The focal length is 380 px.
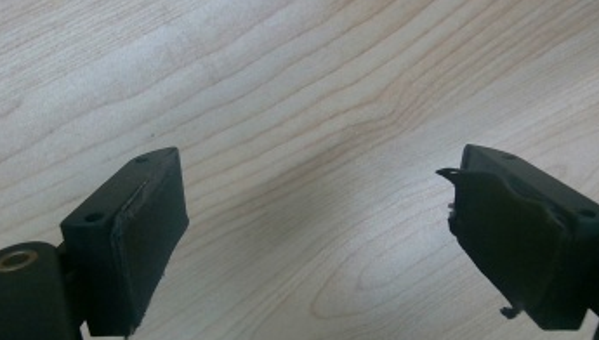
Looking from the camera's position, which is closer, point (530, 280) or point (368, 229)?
point (530, 280)

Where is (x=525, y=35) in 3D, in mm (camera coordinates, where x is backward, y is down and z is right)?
(-167, -59, 99)

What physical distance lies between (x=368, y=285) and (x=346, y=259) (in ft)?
0.05

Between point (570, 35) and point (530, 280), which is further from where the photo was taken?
point (570, 35)

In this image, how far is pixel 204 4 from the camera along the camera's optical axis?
15.5 centimetres

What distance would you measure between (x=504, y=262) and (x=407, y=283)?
0.07m

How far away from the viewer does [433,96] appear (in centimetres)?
16.2

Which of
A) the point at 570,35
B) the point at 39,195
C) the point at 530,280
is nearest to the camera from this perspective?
the point at 530,280

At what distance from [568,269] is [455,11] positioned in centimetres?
12.9

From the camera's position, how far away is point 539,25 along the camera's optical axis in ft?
0.55

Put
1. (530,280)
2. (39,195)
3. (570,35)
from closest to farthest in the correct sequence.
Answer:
(530,280)
(39,195)
(570,35)

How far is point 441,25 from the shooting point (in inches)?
6.45

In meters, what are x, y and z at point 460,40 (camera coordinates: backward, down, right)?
(-0.164, -0.056, 0.070)

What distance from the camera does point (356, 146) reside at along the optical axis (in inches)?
6.20

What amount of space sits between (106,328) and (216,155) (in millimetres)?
87

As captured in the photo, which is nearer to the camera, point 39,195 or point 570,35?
point 39,195

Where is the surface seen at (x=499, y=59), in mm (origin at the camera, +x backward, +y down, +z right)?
(-165, -48, 87)

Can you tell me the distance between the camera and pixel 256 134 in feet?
0.51

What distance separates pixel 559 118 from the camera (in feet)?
0.55

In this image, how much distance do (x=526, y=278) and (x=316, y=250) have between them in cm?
8.5

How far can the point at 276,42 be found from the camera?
157mm

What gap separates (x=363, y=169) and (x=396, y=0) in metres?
0.07

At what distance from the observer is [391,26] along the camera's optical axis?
0.16 meters
